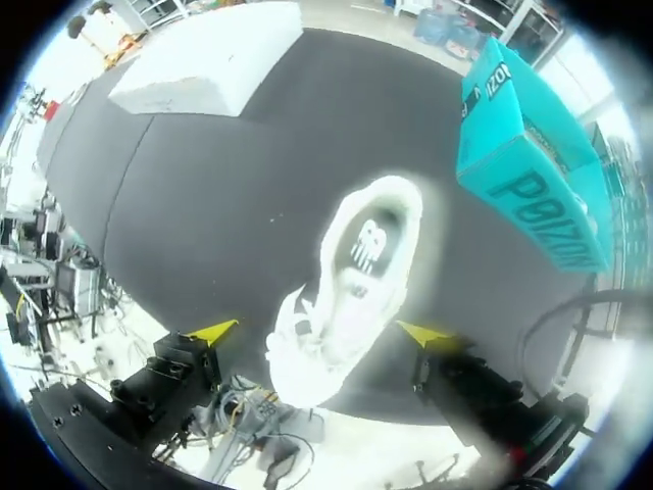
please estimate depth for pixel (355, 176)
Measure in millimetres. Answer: 278 millimetres.
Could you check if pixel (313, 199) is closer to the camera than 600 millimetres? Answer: Yep.
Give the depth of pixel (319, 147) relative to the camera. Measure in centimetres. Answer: 28.2 centimetres.
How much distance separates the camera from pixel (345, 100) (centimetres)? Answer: 28.6 centimetres.
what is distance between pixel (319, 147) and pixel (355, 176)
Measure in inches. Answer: 2.6 inches.
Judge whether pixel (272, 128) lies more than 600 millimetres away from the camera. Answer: Nope.
